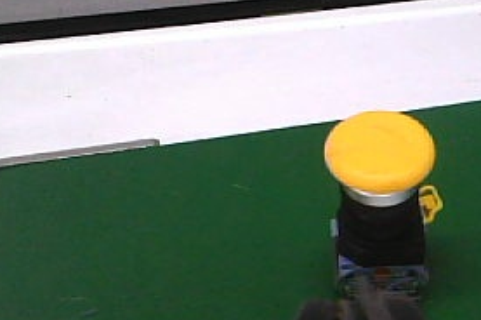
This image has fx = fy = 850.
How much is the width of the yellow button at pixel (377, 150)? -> About 0.038m
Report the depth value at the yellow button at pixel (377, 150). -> About 0.292m
